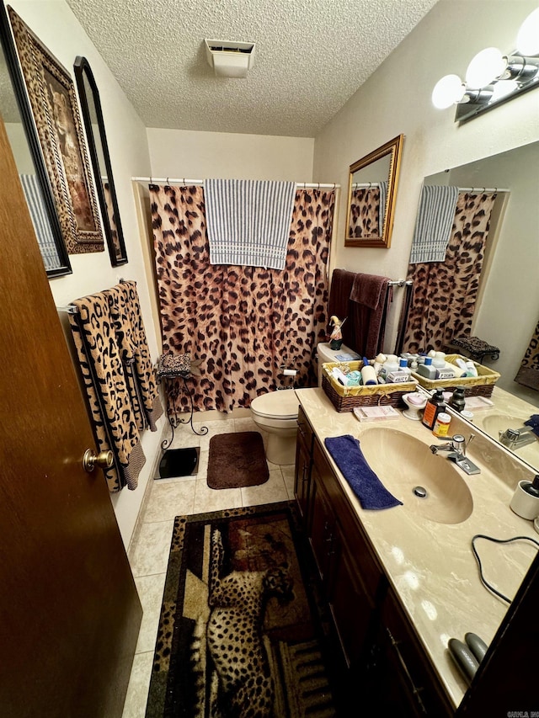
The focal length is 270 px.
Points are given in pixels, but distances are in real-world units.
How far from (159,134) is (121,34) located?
110 cm

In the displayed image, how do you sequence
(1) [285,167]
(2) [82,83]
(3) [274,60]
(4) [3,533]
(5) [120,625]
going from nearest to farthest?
1. (4) [3,533]
2. (5) [120,625]
3. (2) [82,83]
4. (3) [274,60]
5. (1) [285,167]

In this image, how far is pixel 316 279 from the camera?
2.29 metres

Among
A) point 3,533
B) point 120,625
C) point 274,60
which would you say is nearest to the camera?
point 3,533

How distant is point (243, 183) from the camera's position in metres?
1.97

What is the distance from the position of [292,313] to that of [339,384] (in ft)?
3.92

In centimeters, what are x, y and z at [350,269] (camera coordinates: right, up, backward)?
(60, 66, -201)

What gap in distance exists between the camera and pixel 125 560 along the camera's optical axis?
1.06m

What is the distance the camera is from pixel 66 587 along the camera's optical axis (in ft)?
2.14

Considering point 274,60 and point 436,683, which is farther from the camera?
point 274,60

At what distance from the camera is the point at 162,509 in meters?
1.74

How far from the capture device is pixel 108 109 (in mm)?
1509

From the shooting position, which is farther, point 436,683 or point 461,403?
point 461,403

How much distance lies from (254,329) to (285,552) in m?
1.58

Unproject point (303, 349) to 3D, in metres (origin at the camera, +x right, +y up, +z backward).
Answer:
(0.31, 0.08, -2.49)

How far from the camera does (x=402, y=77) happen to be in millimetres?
1352

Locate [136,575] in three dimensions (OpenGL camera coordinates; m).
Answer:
(-0.67, -1.10, -1.39)

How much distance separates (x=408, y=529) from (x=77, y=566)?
35.0 inches

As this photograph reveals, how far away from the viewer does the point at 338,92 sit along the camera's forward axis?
5.71 feet

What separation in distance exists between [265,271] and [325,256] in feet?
1.67

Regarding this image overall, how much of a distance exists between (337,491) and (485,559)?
427 millimetres

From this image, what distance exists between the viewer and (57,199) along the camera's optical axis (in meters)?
0.98
